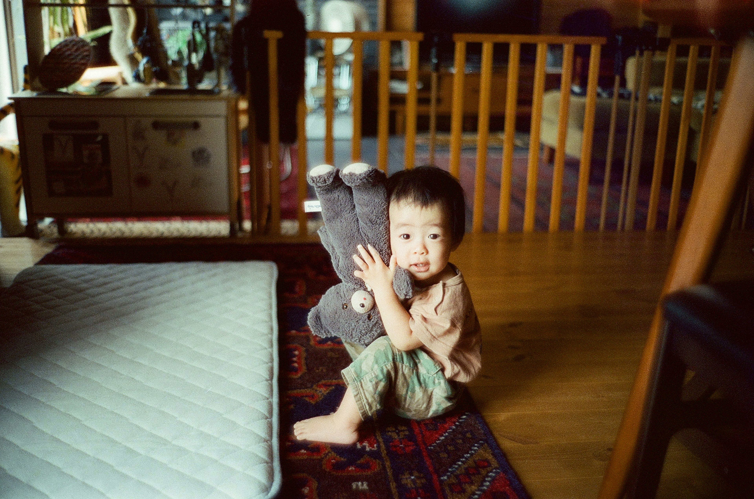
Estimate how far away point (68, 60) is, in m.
2.260
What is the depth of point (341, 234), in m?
1.172
